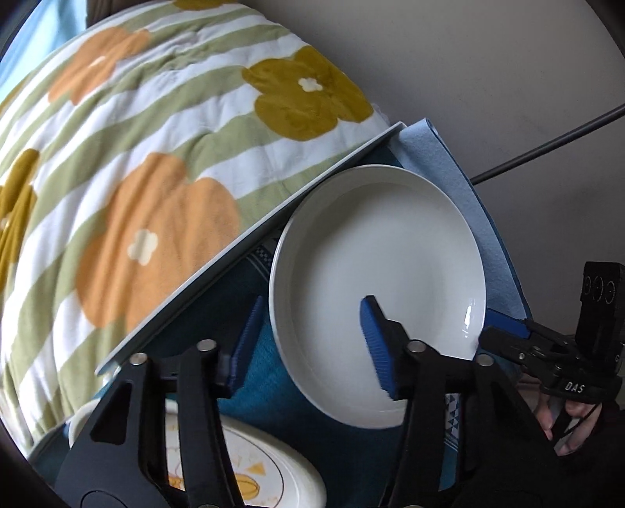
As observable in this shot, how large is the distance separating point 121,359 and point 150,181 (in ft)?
0.91

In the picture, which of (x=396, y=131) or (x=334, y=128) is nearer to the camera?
(x=396, y=131)

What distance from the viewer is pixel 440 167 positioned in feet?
0.50

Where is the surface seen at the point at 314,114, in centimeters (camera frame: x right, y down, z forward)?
(0.4, -22.6, 38.8)

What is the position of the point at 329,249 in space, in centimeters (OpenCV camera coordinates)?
(1.1, 0.5, 15.0)

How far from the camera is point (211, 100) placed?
33.8 cm

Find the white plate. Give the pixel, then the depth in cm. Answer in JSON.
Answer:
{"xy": [383, 281], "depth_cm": 16.0}

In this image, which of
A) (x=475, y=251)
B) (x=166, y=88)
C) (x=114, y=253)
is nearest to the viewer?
(x=475, y=251)

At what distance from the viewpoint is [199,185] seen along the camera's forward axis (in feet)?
0.99

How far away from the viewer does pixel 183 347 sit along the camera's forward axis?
11.0cm

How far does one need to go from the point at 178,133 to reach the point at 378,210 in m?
0.33

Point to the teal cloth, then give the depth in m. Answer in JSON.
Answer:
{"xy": [296, 406], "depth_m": 0.125}

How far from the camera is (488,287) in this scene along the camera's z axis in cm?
17.7

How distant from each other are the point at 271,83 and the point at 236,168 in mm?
208

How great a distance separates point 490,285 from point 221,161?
36.7cm

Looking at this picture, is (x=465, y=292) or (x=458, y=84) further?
(x=458, y=84)

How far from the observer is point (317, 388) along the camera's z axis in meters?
0.11

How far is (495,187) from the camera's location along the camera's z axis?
41.9cm

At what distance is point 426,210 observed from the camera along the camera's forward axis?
0.544 ft
